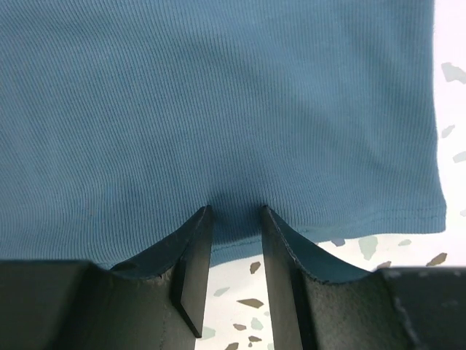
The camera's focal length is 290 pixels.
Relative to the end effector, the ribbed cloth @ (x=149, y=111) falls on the left.
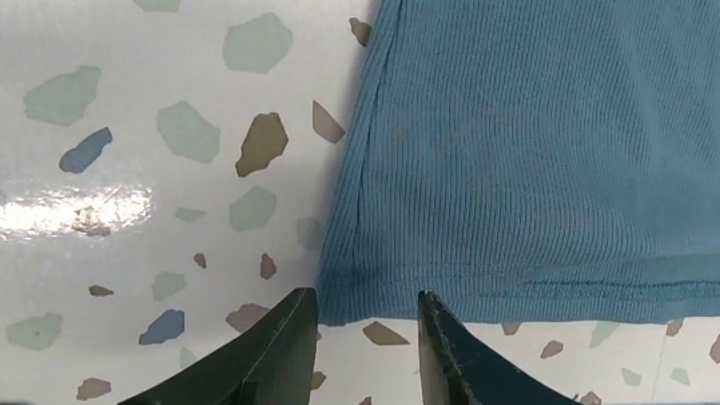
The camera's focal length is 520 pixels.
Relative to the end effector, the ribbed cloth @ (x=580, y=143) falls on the right.
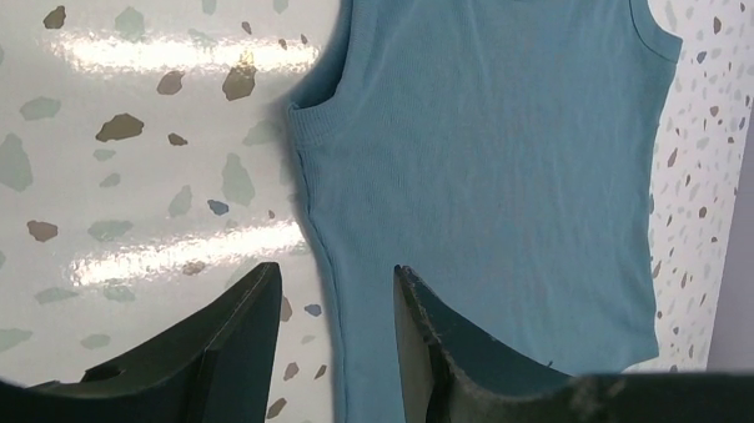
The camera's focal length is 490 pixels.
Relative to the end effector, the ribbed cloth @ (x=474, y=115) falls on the right.
